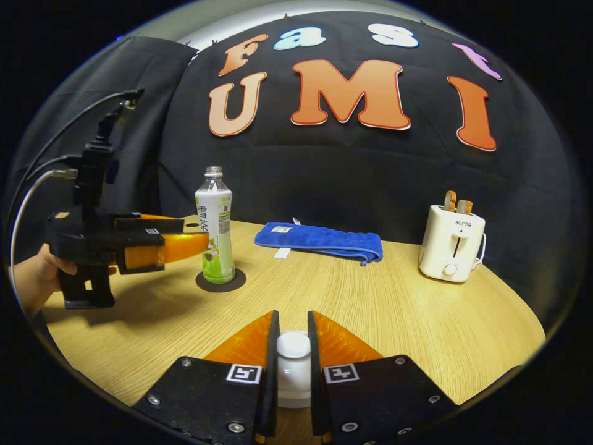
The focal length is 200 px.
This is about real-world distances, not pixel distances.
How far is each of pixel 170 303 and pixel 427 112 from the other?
0.716 meters

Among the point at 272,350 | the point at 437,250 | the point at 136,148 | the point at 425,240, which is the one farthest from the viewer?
the point at 136,148

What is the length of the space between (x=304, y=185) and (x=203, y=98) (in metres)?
0.654

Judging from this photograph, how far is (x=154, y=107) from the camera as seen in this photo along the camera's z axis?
0.643 meters

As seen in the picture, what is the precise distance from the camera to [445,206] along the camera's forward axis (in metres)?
0.365

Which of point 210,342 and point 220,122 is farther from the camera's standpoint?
point 220,122

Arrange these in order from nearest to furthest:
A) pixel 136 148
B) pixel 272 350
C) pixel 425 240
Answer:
pixel 272 350 < pixel 425 240 < pixel 136 148

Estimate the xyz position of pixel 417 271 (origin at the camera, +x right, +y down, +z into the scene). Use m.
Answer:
(0.260, 0.115, 0.351)

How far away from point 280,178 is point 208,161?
325 millimetres

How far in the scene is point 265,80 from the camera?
513 millimetres

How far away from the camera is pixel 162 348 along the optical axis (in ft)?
0.449

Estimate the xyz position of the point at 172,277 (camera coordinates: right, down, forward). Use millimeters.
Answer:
(-227, 113, 297)

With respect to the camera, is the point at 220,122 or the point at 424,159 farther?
the point at 220,122

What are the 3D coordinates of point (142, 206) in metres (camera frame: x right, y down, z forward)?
(-0.746, -0.093, 0.740)

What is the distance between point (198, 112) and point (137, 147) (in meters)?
0.363

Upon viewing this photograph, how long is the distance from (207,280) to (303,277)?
0.555 feet

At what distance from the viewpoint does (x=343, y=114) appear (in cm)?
45.4

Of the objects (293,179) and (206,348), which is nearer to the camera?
(206,348)

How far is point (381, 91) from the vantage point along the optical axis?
1.273ft

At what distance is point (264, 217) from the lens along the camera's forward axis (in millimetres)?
649

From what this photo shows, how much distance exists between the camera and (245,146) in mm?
596

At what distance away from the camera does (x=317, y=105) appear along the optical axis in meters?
0.475

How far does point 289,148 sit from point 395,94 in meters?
0.365
